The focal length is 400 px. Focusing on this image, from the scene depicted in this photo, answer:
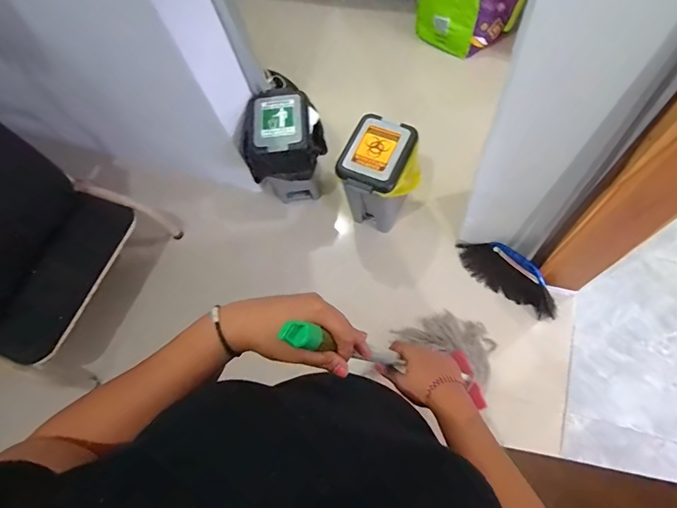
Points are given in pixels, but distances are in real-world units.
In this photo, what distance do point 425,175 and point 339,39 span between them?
0.688 m

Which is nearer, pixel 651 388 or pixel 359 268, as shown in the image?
pixel 651 388

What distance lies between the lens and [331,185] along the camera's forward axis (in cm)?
151.0

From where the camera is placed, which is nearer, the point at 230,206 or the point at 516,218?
the point at 516,218

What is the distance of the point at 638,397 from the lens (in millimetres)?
1125

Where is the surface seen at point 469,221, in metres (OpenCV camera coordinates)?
(0.443, -0.110, 1.308)

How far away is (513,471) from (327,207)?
1.209 metres

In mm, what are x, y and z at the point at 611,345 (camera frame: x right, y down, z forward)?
(881, 295, 1213)

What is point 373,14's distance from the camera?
64.09 inches

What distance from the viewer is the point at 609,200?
0.811 m

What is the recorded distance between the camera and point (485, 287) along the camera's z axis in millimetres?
1331

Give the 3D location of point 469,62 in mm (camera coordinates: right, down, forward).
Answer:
(580, -842, 1712)

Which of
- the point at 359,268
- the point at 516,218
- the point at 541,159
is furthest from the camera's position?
the point at 359,268

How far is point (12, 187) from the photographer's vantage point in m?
1.190

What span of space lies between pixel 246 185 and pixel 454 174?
2.553ft

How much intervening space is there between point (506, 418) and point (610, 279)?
1.968 ft

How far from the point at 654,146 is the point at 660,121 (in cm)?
4.1

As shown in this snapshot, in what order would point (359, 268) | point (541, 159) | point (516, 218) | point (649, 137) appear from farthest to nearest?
1. point (359, 268)
2. point (516, 218)
3. point (541, 159)
4. point (649, 137)

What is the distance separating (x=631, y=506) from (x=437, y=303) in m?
0.896

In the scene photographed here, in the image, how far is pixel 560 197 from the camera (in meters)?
0.921

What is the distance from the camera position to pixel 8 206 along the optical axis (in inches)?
47.59

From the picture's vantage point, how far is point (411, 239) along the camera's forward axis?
1446 mm

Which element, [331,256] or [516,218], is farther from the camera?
[331,256]
